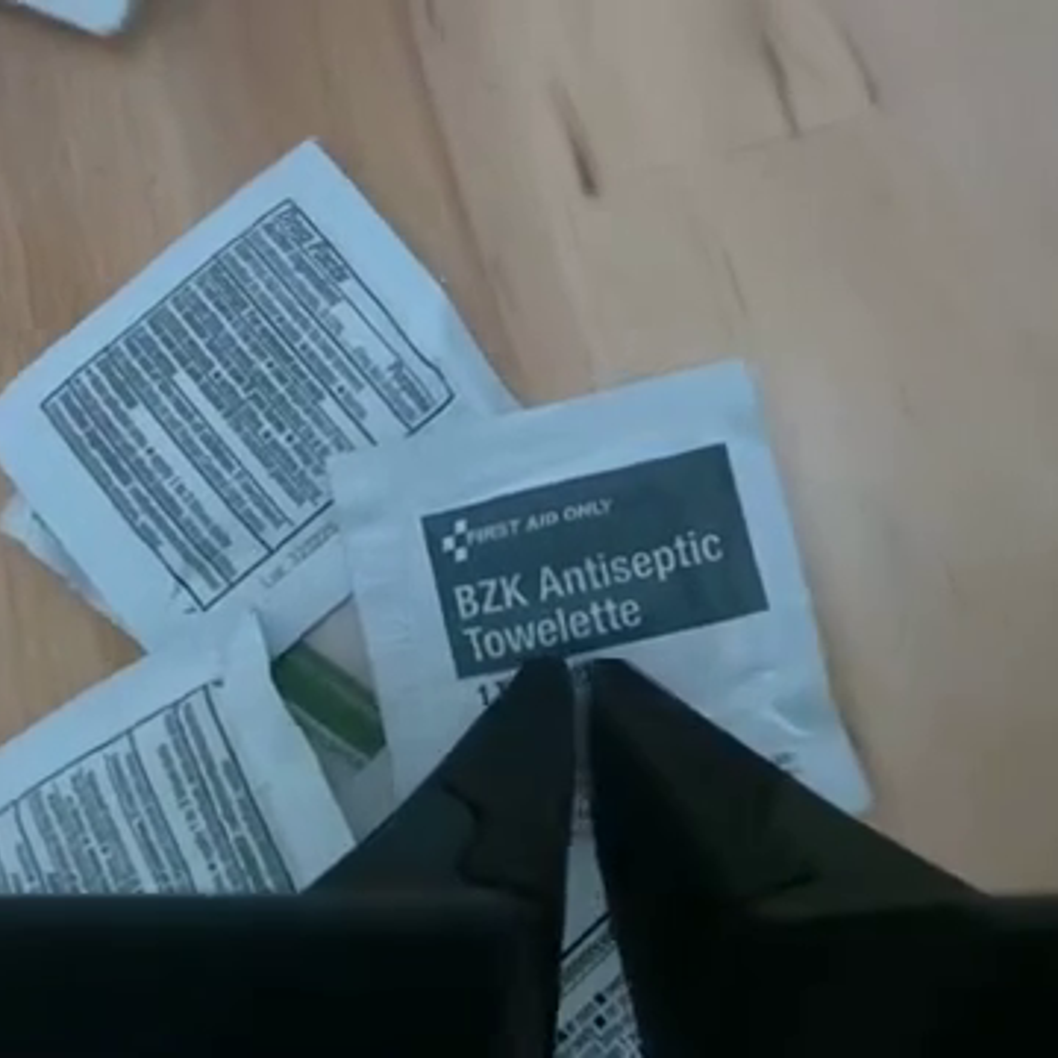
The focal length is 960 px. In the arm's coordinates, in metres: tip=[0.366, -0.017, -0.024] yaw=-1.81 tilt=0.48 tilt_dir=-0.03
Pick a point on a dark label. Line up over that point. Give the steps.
Dark label: at (601, 559)
Spot straight below the gripper: (582, 694)
Offset right in the picture ≈ 0.003 m
Offset up in the picture ≈ 0.015 m
Picture right, in the arm's axes = (cos(yaw), sin(yaw)) = (cos(-1.81), sin(-1.81)) = (-0.237, -0.972)
Picture up, in the arm's axes = (-sin(yaw), cos(yaw)) = (0.972, -0.237)
Move = offset right * picture right + offset up * picture up = 0.003 * (-0.237, -0.972) + 0.015 * (0.972, -0.237) = (0.014, -0.006) m
Target = tip + move = (0.366, -0.017) + (0.014, -0.006) = (0.380, -0.023) m
Length of the move = sqrt(0.014^2 + (-0.006)^2) = 0.015 m
Already lined up (within 0.02 m)? 0.015 < 0.02, so yes
